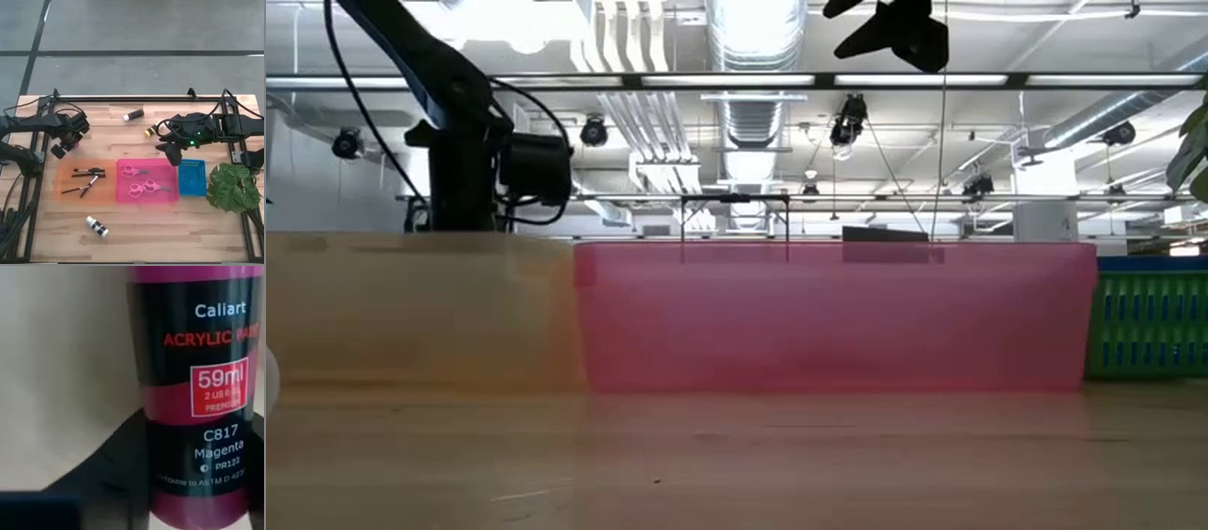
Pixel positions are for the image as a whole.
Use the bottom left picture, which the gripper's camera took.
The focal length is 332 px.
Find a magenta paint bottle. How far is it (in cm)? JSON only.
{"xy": [195, 349], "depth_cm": 7.1}
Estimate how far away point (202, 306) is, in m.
0.069
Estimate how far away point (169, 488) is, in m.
0.082
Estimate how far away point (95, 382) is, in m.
0.107
